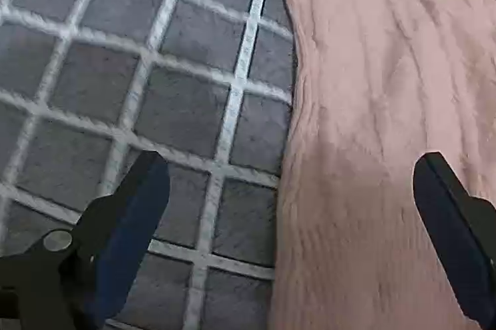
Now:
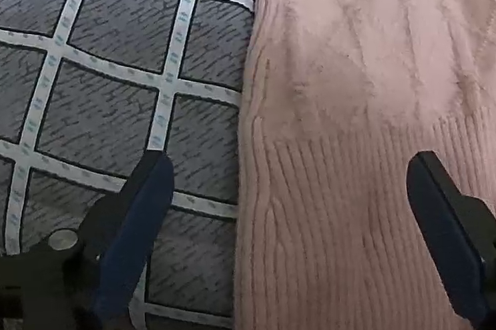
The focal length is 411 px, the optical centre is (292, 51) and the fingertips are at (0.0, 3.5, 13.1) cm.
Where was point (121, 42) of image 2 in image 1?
[179, 132]
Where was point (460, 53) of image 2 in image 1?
[468, 143]
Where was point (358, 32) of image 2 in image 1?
[380, 129]
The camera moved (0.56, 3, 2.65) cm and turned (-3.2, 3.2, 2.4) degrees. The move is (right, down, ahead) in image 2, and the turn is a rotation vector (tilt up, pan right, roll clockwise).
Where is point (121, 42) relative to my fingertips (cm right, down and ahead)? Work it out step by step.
Same point in image 1: (179, 132)
Lens distortion: large, but it mostly cancels out here
With the camera's turn undone = (179, 132) rotated by (3.2, -3.2, -2.4) degrees = (158, 115)
Shift in y = 115 - 42 = 73 px
Pixels from centre = 115 - 51 = 64 px
Depth = (focal length × move down - pixels from centre × move ahead) / shift = (411 × 3 - 64 × 2.65) / 73 = (1233 - 169.6) / 73 = 1063.4 / 73 = 14.6 cm
Right of the camera ≈ -6.4 cm
Down from the camera ≈ -0.4 cm
From the fingertips = (right, down, depth) - fingertips = (-6.4, -0.4, 14.6) - (0.0, 3.5, 13.1) = (-6.4, -3.9, 1.5) cm
If I closed now, would that point be between the fingertips? no
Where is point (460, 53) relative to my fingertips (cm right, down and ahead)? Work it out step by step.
Same point in image 1: (468, 143)
Lens distortion: too large to triangulate
Depth ≈ 16.1 cm
Right of the camera ≈ 7.0 cm
Down from the camera ≈ 0.0 cm
From the fingertips = (right, down, depth) - fingertips = (7.0, 0.0, 16.1) - (0.0, 3.5, 13.1) = (7.0, -3.5, 3.0) cm
If I closed now, would that point be between the fingertips? no
